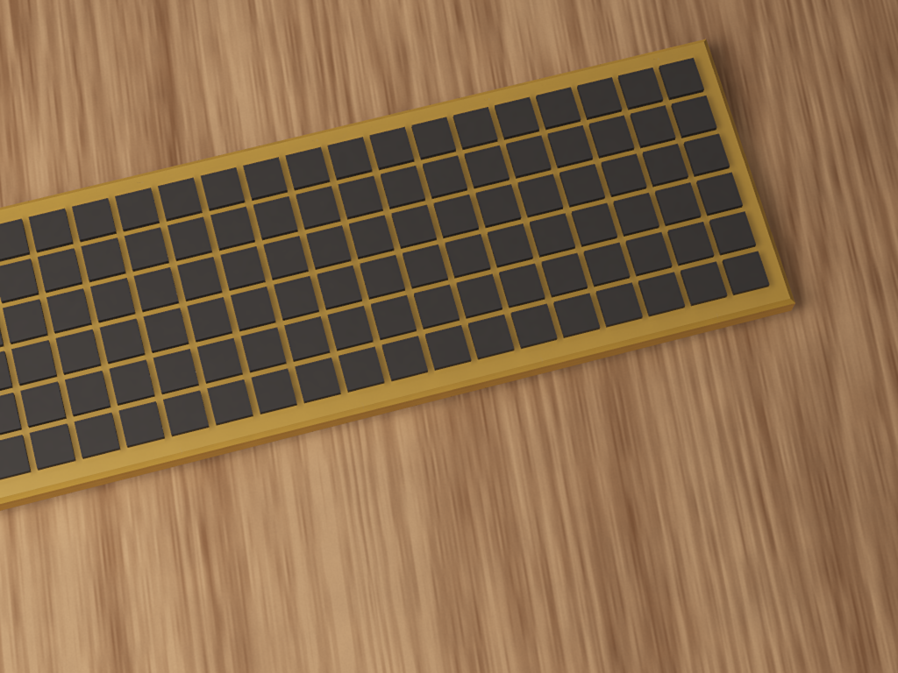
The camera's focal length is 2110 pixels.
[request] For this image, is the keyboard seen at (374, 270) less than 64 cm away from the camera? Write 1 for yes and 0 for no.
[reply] 0
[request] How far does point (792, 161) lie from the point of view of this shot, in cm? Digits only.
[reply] 94.4
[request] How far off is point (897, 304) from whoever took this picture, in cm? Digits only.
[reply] 92.3
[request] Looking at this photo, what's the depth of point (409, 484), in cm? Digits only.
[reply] 89.4
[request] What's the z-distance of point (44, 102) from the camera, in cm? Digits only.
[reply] 94.6
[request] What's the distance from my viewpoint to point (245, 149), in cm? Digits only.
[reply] 92.8
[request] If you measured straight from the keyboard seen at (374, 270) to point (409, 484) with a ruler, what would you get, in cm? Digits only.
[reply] 9.3
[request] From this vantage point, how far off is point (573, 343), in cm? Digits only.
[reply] 90.1
